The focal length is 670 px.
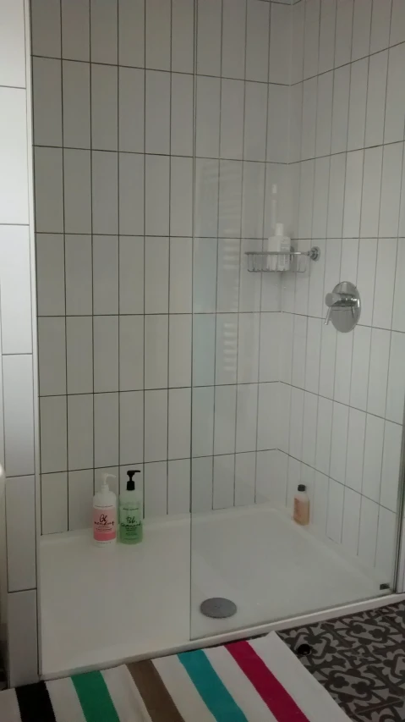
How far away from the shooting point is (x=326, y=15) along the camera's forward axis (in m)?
2.25

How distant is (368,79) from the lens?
2.09 m

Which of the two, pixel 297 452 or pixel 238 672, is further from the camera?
pixel 297 452

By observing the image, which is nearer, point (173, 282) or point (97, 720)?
point (97, 720)

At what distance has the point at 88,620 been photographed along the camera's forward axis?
1.96 m

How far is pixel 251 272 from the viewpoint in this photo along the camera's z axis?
2420 mm

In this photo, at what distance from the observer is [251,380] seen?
2.48 metres

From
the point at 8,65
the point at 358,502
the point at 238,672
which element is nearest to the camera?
the point at 8,65

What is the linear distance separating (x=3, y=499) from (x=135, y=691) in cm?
57

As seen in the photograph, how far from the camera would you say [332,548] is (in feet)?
7.56

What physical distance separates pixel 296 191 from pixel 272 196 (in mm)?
95

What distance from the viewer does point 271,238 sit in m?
2.39

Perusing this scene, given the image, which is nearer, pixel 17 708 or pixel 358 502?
pixel 17 708

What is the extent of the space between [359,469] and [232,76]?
142 centimetres

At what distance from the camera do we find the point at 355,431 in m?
2.23

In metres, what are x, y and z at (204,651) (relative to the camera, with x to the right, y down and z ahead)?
(0.00, 0.78, 1.81)

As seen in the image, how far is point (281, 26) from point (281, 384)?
130 cm

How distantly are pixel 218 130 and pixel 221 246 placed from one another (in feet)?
1.31

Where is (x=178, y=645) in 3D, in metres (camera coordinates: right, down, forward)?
(-0.06, 0.77, 1.82)

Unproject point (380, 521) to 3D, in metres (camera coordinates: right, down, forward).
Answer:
(0.57, 0.52, 2.16)

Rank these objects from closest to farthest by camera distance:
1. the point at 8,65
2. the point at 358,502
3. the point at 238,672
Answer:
the point at 8,65 → the point at 238,672 → the point at 358,502

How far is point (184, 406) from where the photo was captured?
8.43 ft

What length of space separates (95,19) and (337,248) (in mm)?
1101
